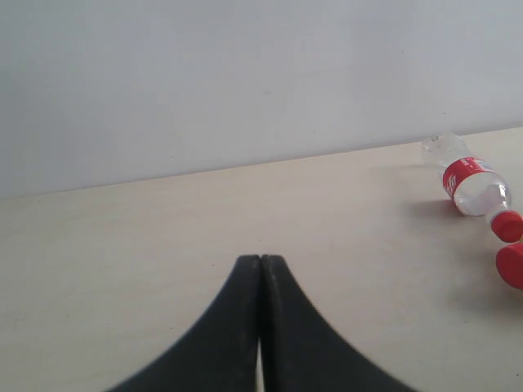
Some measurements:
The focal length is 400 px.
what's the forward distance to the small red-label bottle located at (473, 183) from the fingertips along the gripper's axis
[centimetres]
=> 34.9cm forward.
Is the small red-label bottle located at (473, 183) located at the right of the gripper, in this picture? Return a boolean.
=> true
